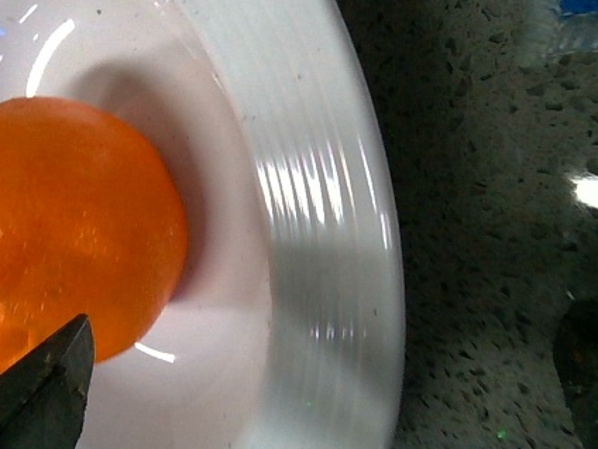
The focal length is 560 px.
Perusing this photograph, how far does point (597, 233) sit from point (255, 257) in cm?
7.5

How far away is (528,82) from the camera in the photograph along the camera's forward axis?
0.324ft

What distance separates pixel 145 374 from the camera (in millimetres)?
178

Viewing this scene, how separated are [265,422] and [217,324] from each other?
3.8 centimetres

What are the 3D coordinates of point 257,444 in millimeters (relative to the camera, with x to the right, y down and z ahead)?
(-10, 50, 128)

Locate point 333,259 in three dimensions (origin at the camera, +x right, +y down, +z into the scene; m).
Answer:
(0.006, 0.006, 0.100)

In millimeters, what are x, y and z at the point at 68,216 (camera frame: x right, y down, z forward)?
(-51, -2, 122)

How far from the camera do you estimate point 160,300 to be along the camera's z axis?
5.63 inches

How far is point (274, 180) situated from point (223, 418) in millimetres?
75

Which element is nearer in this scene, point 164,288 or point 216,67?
point 216,67

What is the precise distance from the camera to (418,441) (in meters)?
0.14

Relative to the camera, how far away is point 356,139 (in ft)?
0.29

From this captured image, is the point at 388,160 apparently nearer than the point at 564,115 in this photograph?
No

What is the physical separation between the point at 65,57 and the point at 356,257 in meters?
0.12

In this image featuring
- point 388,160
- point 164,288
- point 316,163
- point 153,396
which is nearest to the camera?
point 316,163

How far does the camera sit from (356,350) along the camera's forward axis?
0.10 meters

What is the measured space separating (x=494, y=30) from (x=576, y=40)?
0.044 feet

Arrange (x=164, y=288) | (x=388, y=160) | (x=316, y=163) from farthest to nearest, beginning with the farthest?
(x=164, y=288) → (x=388, y=160) → (x=316, y=163)

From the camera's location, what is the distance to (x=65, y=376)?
0.285 feet

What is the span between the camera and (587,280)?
0.10m

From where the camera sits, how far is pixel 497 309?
0.375ft

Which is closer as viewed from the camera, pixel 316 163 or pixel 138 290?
pixel 316 163

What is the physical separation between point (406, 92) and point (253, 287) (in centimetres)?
6.2
